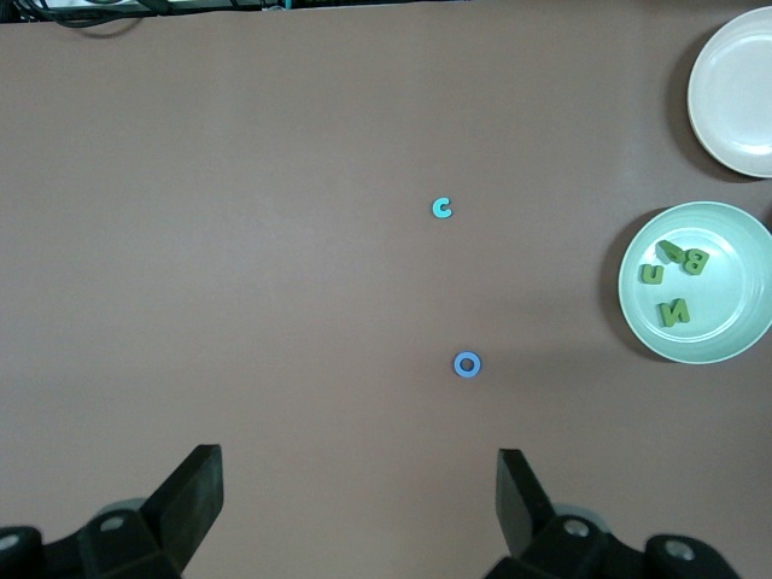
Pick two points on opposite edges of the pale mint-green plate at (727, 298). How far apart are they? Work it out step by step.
Real span ≈ 19.8 cm
Edge pixels: (695, 203), (695, 363)
Apparent span = 363 - 203 = 160 px
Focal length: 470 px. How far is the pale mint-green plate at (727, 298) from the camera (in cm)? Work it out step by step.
Depth = focal length * real span / apparent span = 470 * 19.8 / 160 = 58.2 cm
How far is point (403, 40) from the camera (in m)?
0.59
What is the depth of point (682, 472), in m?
0.60
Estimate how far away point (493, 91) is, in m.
0.59
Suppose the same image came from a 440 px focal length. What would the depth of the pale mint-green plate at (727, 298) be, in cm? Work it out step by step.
Depth = focal length * real span / apparent span = 440 * 19.8 / 160 = 54.5 cm
